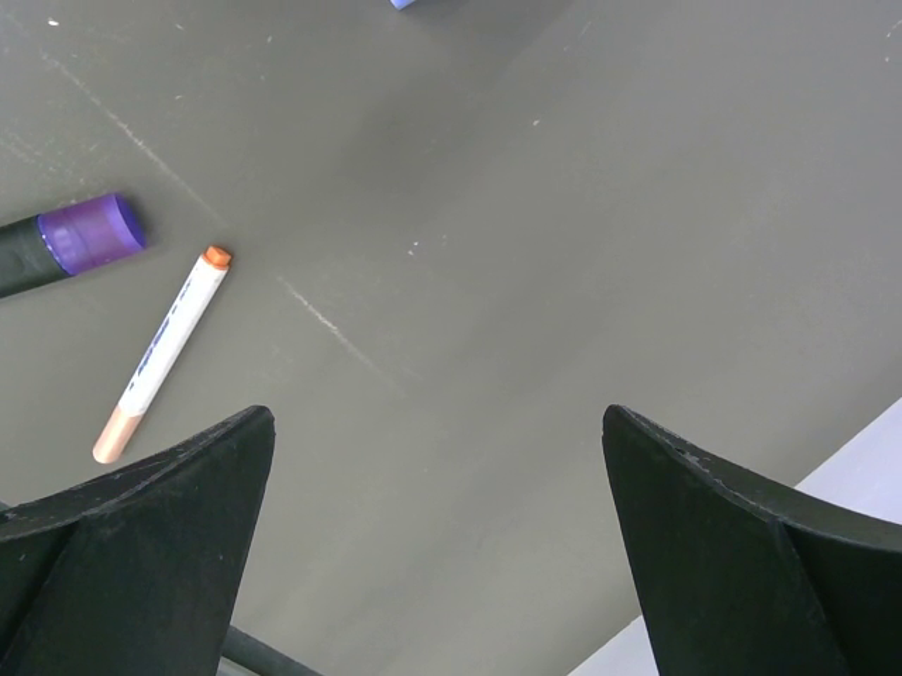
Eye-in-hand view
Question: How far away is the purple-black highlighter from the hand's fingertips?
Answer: around 18.3 centimeters

